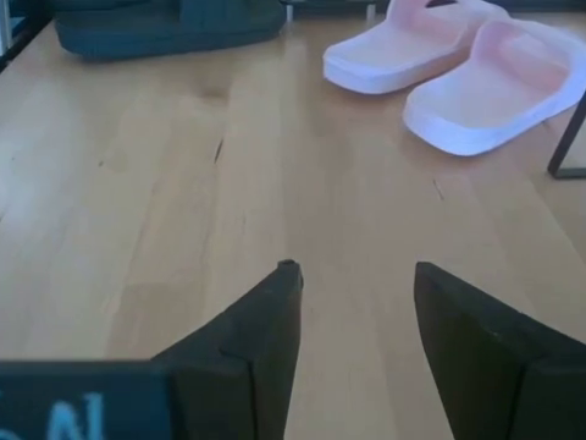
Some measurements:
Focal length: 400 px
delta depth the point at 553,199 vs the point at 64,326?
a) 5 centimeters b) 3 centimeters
a
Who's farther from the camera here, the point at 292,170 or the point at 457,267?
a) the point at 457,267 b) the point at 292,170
b
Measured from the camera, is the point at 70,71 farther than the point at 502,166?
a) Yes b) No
a
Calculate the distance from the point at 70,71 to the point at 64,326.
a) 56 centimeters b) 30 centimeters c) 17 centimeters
b
